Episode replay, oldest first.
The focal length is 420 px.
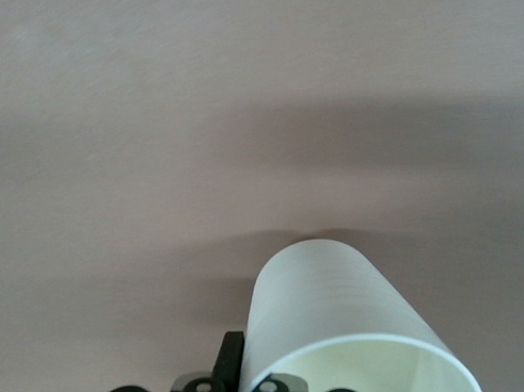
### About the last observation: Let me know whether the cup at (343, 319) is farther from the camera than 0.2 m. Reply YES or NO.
NO

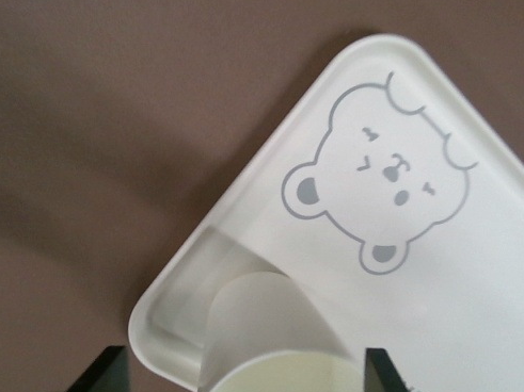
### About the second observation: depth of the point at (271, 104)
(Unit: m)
0.212

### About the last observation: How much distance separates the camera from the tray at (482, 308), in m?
0.269

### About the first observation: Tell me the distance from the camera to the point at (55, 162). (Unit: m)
0.199

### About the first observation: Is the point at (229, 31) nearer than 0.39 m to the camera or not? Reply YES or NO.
YES

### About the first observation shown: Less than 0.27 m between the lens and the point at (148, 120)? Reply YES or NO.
YES

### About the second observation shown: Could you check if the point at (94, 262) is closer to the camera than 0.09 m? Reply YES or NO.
NO

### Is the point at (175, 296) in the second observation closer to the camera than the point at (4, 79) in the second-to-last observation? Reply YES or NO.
NO

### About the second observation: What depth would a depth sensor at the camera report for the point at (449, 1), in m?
0.213

